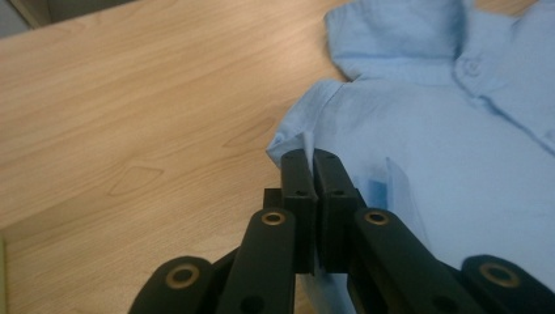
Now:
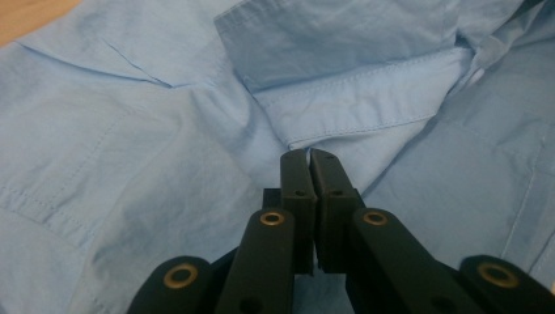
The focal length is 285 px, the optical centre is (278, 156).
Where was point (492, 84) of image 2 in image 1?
out of view
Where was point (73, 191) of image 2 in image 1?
out of view
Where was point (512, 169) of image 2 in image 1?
out of view
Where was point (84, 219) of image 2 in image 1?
out of view
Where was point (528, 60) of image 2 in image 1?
out of view
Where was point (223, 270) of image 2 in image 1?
on the gripper
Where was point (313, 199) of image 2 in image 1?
on the gripper
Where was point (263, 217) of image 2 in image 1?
on the gripper
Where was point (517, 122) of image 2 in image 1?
out of view
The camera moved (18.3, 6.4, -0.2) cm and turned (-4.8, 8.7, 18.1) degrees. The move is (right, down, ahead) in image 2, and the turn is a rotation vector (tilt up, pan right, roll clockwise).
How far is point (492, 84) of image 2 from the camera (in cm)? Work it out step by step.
In image 1: out of view, so can't triangulate
Depth ≈ 12.7 cm
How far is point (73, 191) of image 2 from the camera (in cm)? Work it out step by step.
In image 1: out of view, so can't triangulate
Depth ≈ 10.8 cm
